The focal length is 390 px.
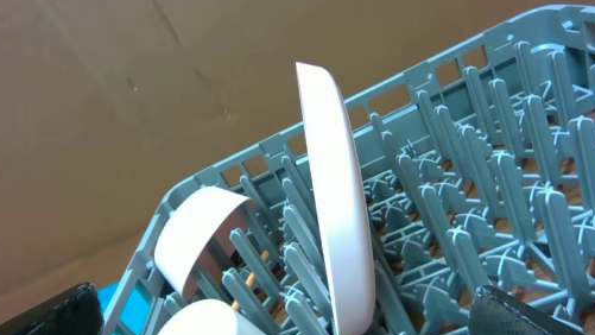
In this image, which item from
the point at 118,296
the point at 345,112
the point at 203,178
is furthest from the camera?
the point at 203,178

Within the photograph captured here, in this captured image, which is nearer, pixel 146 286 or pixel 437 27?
pixel 146 286

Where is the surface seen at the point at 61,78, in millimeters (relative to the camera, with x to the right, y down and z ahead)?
(-364, -136, 575)

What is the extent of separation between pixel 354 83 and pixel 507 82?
21.2 cm

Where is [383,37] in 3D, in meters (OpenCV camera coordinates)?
(0.122, -0.186, 0.552)

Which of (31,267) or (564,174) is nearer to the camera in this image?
(564,174)

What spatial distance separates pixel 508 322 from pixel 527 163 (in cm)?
34.9

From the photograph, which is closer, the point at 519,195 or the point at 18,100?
the point at 519,195

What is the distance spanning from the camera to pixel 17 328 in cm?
6.8

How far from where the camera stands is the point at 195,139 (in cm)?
62.5

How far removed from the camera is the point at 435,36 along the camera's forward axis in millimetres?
552

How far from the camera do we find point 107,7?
52.8cm

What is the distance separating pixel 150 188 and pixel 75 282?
0.692 feet

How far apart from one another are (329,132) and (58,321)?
0.455 ft

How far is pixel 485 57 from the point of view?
1.416 ft

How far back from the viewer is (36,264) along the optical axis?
753mm

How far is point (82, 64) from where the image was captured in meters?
0.565

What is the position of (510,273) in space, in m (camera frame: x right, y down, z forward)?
(0.152, 0.076, 0.280)

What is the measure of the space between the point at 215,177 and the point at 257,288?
0.160 m

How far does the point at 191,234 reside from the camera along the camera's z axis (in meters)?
0.344

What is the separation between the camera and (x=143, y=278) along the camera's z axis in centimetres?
36.0

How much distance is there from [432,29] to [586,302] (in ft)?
1.351

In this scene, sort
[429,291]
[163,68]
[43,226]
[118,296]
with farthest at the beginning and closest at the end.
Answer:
[43,226], [163,68], [118,296], [429,291]
